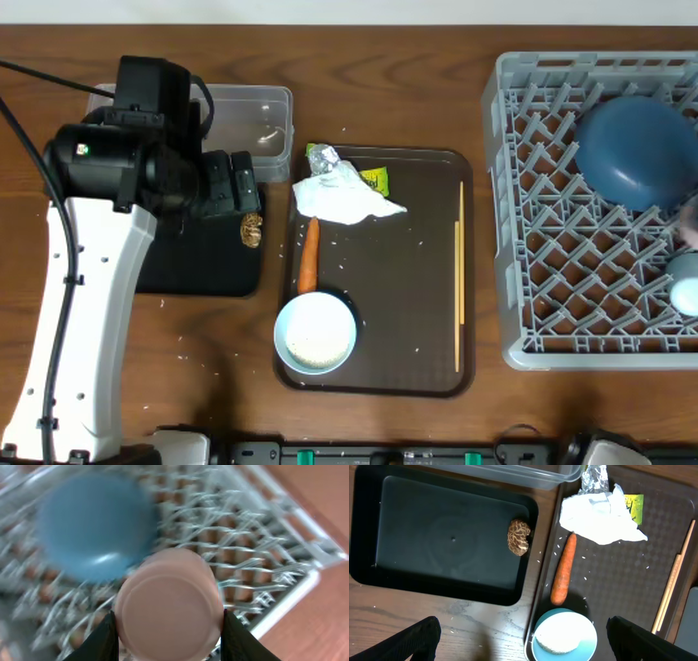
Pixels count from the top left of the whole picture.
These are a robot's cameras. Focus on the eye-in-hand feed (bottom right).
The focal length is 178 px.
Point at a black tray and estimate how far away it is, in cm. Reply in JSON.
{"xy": [382, 568], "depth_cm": 30.9}
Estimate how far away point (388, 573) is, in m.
0.312
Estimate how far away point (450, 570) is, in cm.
32.1
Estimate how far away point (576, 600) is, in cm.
35.3
